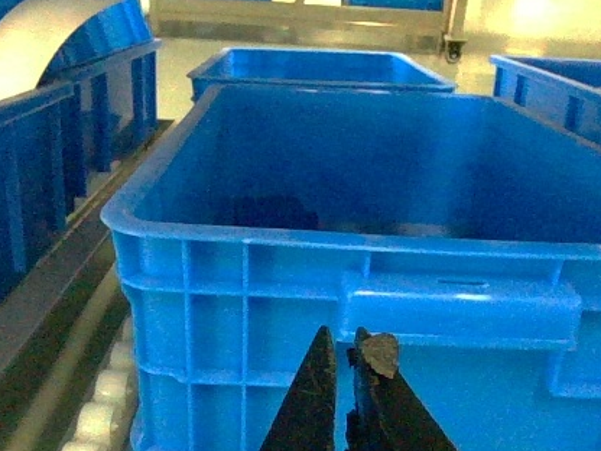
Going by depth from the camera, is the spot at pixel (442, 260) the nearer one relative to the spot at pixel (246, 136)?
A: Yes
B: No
A
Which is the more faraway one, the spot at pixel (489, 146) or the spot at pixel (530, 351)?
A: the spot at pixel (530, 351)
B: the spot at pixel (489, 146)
B
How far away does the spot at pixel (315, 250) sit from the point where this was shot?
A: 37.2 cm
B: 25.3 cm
B
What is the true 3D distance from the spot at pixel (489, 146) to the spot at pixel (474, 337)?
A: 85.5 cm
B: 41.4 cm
B
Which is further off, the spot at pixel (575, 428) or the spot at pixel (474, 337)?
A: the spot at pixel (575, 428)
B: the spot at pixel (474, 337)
A
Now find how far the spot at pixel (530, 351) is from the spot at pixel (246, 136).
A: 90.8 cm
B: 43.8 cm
B
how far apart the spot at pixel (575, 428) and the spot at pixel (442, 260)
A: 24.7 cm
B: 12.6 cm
B
